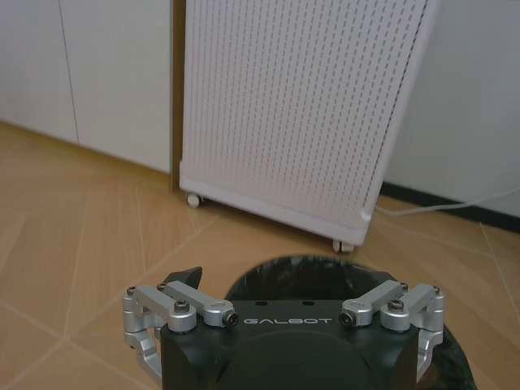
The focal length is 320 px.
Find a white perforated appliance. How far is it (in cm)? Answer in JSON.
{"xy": [298, 84], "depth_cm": 72.5}
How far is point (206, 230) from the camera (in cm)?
89.1
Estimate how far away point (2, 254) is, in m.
0.699
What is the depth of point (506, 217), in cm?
112.9
